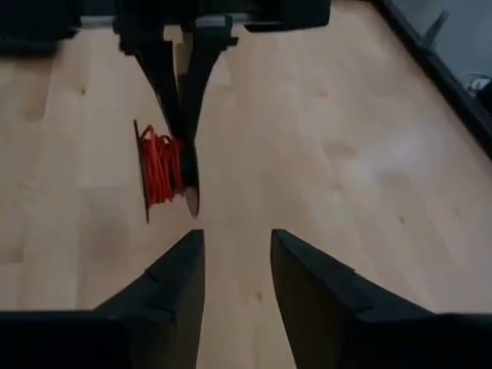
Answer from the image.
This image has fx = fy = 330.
To grab the spool at (163, 169), do I steer left or right?
[A] right
[B] left
Answer:
[B] left
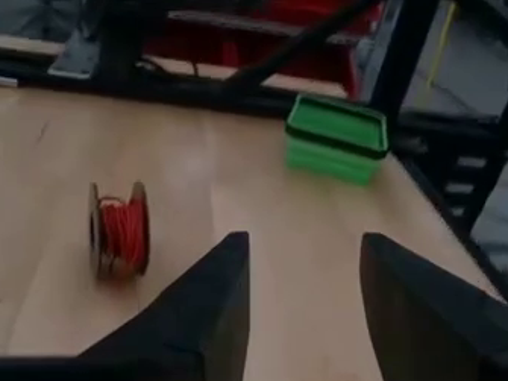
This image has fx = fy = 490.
To grab the spool at (122, 231), do I steer left or right?
[A] right
[B] left
Answer:
[B] left
